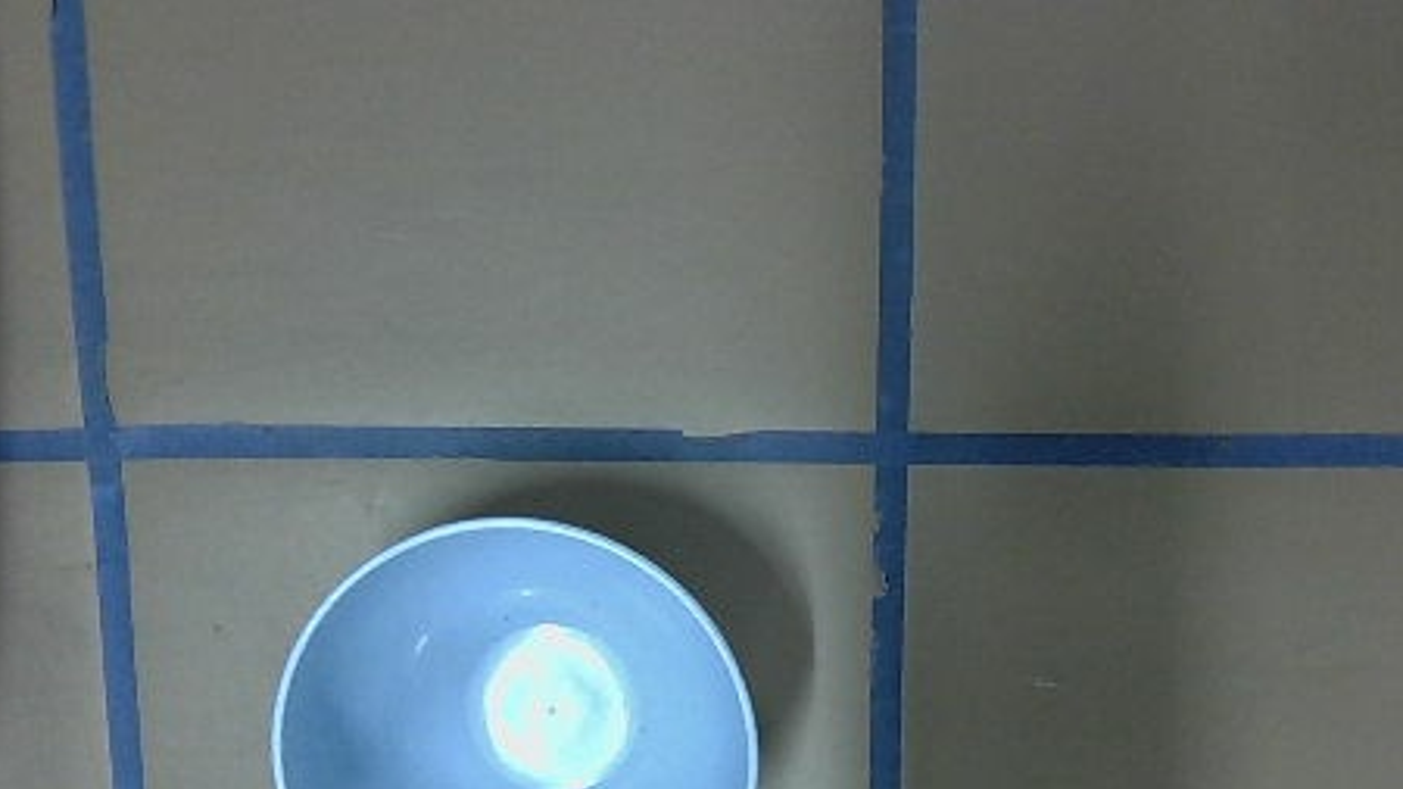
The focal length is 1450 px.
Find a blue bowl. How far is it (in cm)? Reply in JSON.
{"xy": [515, 721], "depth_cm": 45.4}
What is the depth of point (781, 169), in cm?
42.9
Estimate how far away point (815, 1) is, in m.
0.42
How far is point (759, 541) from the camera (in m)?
0.45
